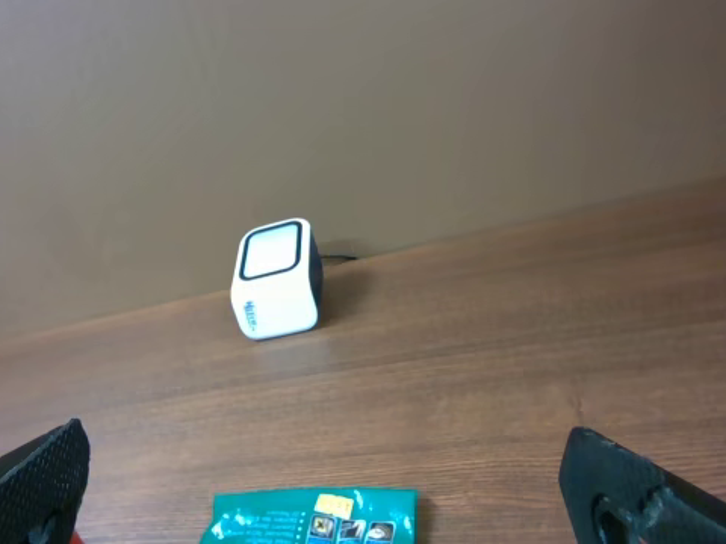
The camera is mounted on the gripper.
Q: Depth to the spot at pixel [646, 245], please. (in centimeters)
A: 48.5 cm.
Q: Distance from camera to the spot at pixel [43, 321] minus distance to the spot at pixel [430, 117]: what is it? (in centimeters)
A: 18.2 cm.
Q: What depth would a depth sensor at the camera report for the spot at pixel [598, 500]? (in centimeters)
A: 8.6 cm.
